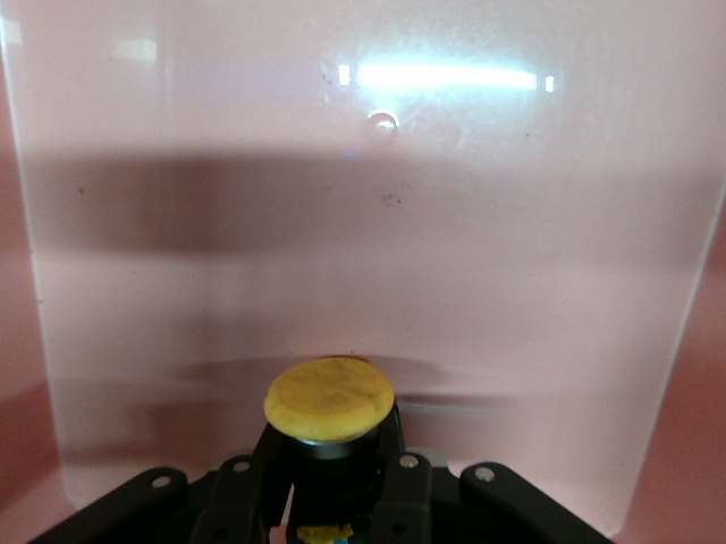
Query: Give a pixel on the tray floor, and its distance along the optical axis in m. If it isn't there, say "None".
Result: (374,227), 0.138 m
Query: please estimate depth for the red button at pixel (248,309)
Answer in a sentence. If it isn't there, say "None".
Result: None
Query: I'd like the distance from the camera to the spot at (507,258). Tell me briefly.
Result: Approximately 0.140 m.
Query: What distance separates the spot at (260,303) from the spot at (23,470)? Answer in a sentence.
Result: They're about 0.100 m apart.
